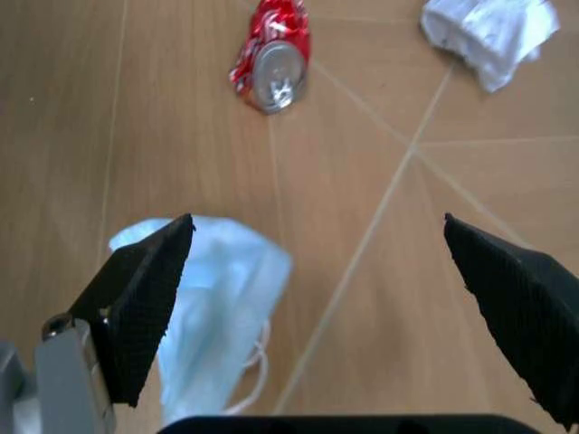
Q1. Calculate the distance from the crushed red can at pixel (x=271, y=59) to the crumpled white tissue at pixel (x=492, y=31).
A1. 9.2 in

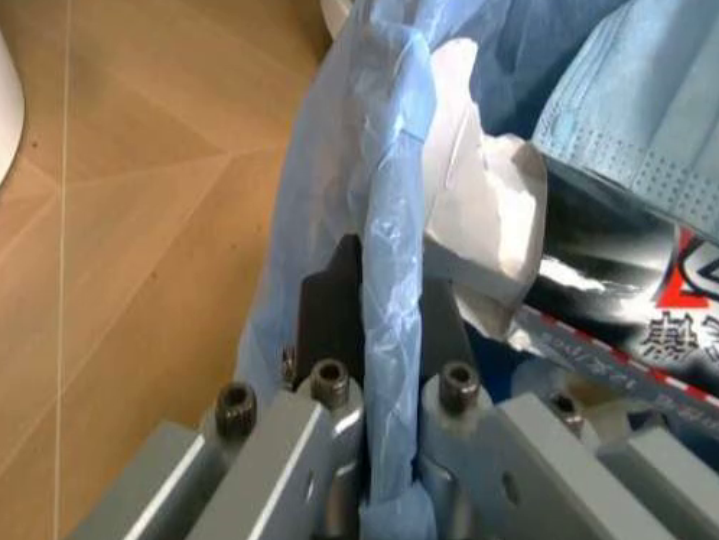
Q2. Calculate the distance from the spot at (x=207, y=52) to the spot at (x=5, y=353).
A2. 15.1 in

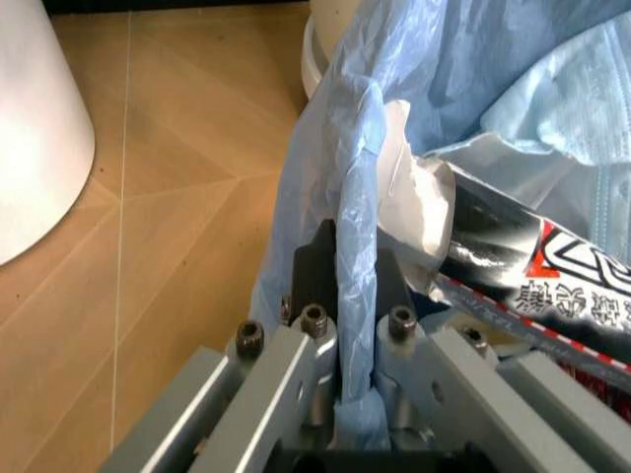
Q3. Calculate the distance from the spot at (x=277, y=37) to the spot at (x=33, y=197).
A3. 22.0 in

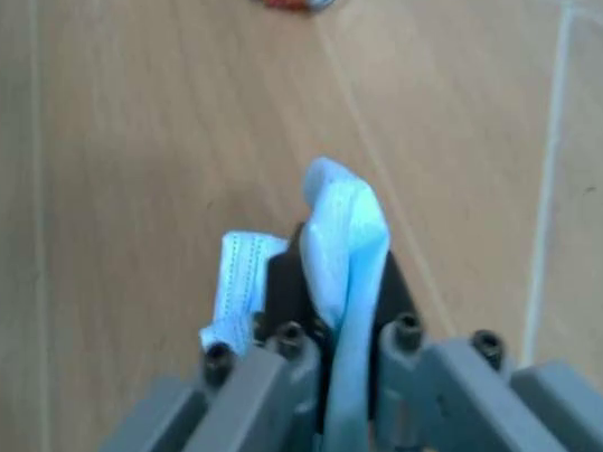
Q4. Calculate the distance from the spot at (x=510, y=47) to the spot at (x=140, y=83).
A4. 8.2 in

